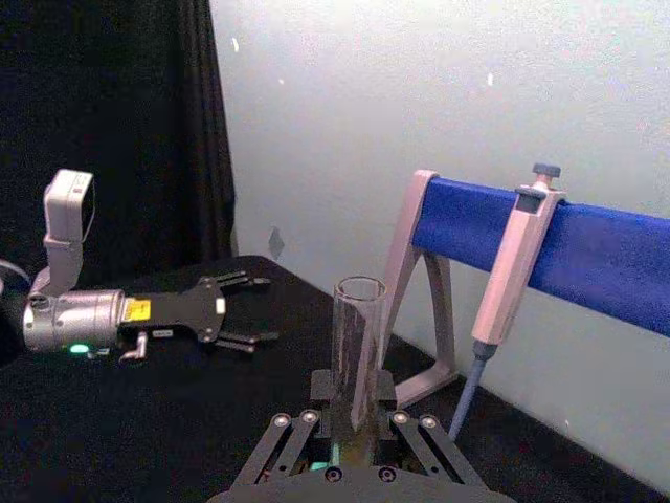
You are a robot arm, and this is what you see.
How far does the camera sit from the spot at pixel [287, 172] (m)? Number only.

0.808

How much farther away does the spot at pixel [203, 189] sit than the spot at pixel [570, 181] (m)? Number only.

0.604

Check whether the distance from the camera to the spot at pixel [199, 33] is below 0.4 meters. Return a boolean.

false

